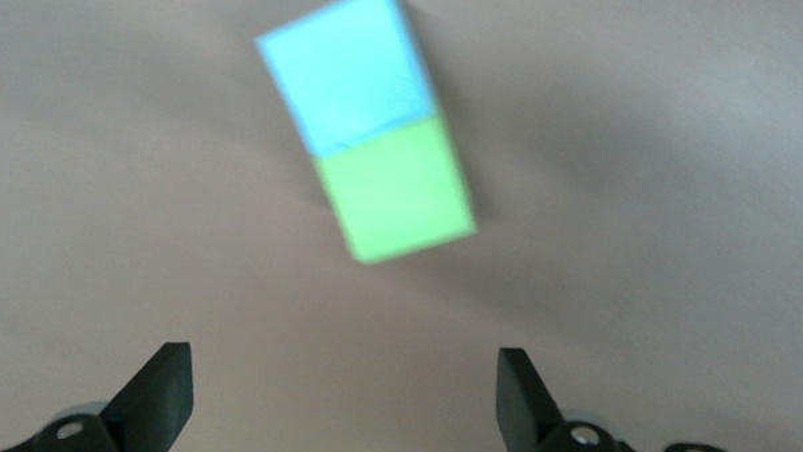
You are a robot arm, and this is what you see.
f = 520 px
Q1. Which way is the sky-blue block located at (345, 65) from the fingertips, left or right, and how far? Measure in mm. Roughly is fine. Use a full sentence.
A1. The TCP must translate sideways to align with the sky-blue block located at (345, 65), by 5 mm left.

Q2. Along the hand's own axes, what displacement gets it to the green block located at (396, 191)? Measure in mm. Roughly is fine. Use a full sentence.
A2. Using the gripper's own axes, the move from the fingertips to the green block located at (396, 191) is 19 mm right, 48 mm up and 89 mm forward.

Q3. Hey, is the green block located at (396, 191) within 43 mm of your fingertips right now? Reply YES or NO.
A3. NO

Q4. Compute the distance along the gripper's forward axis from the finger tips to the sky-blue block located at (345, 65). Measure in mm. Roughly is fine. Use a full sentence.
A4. Looking down the gripper's axis, the fingertips are behind the sky-blue block located at (345, 65) by 77 mm.

